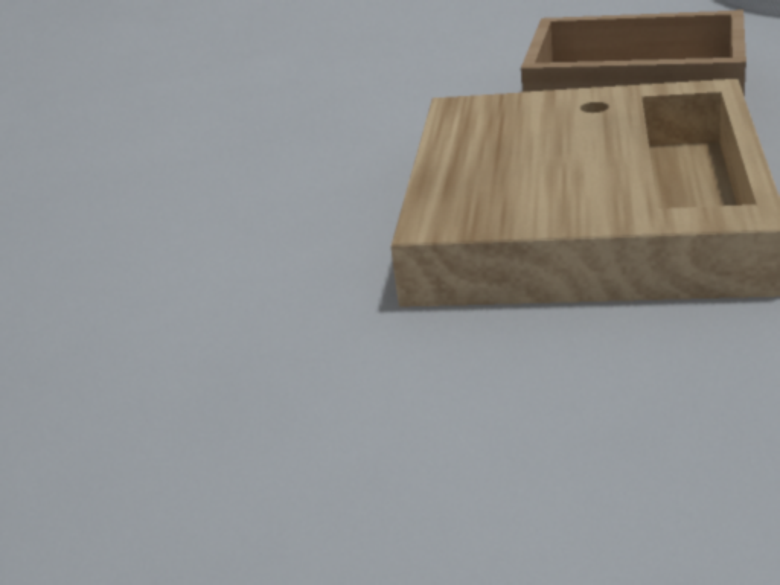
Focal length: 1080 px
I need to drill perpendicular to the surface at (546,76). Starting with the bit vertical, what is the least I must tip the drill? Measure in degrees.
90 deg

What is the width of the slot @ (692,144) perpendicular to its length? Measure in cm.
2.4 cm

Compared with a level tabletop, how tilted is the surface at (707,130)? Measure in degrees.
90 deg

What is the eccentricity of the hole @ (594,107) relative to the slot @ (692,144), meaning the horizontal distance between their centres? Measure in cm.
4.0 cm

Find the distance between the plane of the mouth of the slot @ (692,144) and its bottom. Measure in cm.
1.7 cm

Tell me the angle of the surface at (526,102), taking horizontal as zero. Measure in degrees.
0 deg

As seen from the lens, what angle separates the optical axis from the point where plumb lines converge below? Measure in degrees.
59 deg

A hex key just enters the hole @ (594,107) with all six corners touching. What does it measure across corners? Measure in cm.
0.9 cm

